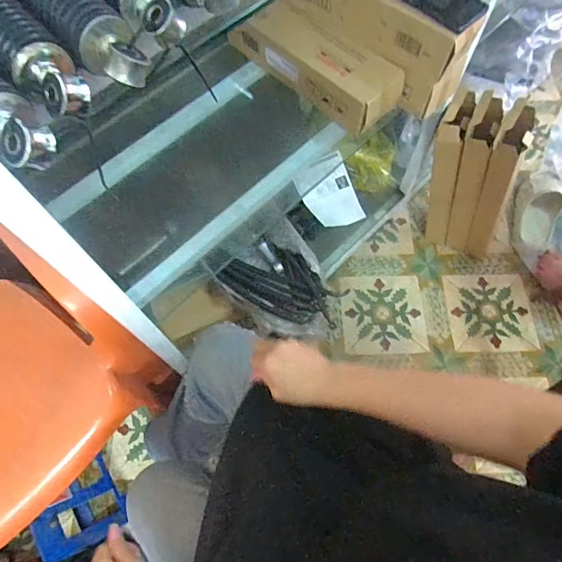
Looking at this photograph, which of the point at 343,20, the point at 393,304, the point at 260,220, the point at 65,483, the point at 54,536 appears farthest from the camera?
the point at 393,304

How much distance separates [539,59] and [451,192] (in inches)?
21.03

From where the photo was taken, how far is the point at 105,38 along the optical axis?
30.0 cm

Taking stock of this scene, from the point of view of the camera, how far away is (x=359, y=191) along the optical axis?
1.140m

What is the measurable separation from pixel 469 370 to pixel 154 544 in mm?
811

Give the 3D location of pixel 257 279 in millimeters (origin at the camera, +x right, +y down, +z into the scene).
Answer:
(-55, -4, 975)

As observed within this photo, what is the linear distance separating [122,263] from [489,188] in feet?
2.820

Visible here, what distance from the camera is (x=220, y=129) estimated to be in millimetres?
1013

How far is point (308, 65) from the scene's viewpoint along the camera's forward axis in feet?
2.386

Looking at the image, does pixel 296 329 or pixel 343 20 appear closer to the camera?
pixel 343 20

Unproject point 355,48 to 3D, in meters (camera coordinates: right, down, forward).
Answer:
(0.124, -0.386, 0.704)

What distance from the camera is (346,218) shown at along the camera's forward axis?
1.099 meters

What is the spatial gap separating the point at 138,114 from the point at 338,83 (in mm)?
346

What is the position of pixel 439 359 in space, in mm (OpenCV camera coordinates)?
(401, 198, 1069)

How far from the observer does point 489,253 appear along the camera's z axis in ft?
3.852

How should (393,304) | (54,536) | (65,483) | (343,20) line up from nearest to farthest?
1. (65,483)
2. (343,20)
3. (54,536)
4. (393,304)

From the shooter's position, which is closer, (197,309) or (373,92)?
(373,92)

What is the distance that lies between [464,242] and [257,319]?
59.4 centimetres

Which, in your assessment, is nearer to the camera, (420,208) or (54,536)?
(54,536)

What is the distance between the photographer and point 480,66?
3.485 ft

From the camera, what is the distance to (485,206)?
3.295 feet

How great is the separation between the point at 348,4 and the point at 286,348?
0.571m

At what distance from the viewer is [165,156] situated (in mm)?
985
